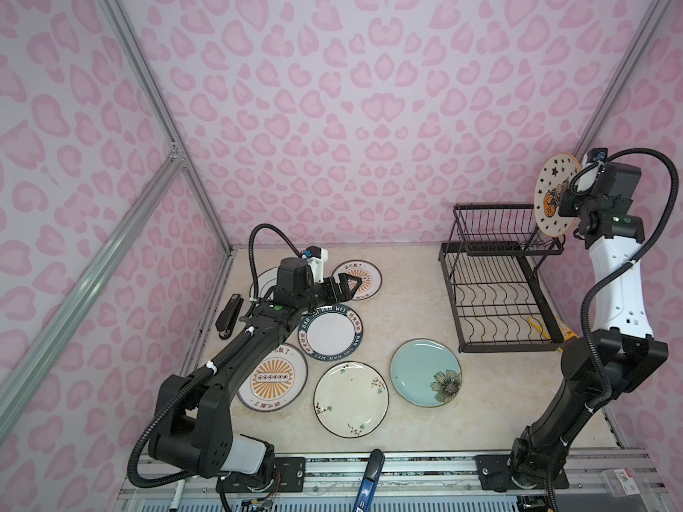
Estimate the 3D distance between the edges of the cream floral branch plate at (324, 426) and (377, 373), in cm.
19.5
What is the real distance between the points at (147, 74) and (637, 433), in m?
1.51
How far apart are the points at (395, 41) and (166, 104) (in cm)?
62.1
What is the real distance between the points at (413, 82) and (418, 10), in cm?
14.8
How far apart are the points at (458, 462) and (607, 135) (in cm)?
95.2
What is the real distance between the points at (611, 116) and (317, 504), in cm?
122.4
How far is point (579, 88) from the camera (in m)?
0.84
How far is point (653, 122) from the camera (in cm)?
75.2
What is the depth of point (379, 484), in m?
0.74
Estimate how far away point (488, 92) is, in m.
0.86
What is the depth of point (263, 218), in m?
1.18
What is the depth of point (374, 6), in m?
0.73
